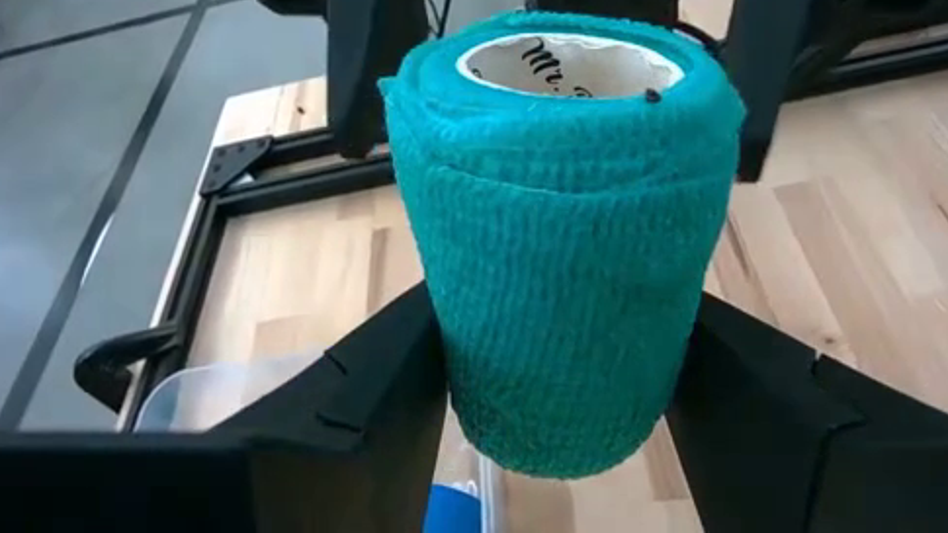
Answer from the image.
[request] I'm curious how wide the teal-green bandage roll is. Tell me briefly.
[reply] In reality, the teal-green bandage roll is 3.8 cm wide.
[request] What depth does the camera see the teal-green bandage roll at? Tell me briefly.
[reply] The distance between the lens and the teal-green bandage roll is 6.3 cm.
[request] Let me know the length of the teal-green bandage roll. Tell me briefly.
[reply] The real-world length of the teal-green bandage roll comes to approximately 6.2 cm.
